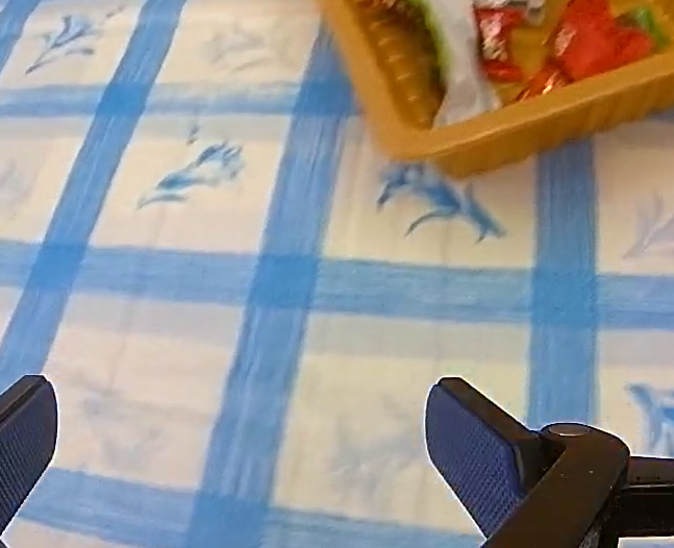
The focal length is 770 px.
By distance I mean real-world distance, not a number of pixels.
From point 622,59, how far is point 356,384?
0.614 ft

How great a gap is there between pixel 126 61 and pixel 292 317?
0.682 ft

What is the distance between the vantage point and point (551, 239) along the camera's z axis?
1.093 feet

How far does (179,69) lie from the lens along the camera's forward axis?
16.86 inches

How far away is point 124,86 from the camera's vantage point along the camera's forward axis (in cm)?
42.9

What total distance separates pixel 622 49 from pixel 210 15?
24.5 centimetres

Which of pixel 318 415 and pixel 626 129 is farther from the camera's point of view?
pixel 626 129

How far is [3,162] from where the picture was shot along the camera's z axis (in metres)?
0.412

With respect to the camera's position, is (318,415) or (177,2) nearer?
(318,415)

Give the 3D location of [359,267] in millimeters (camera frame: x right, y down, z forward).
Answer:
(10, -3, 341)

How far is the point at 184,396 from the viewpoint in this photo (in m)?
0.321

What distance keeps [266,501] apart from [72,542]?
8.1 cm

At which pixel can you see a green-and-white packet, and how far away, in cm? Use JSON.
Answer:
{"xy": [453, 35], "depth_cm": 36.5}

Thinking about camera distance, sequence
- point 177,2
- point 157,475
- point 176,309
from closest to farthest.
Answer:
1. point 157,475
2. point 176,309
3. point 177,2

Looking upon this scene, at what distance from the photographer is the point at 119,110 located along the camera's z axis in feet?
1.374

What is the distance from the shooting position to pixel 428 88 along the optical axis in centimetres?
38.4

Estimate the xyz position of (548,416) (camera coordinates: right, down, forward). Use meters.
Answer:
(0.082, 0.055, 0.292)

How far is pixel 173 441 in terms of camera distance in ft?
1.016
